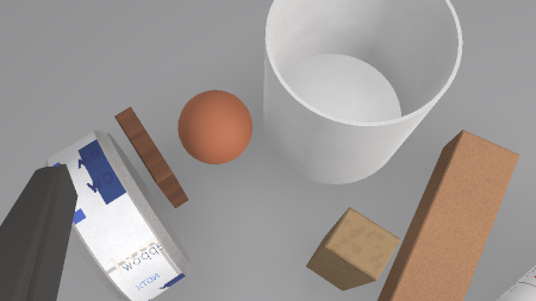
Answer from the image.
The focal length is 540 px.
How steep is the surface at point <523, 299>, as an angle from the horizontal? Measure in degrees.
61
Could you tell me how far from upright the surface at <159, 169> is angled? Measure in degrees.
90
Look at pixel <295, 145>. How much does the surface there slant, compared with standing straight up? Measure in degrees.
0
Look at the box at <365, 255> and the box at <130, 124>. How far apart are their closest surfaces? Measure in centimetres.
7.6
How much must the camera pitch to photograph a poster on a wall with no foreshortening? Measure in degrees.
73
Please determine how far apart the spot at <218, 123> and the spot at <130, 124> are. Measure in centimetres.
4.7
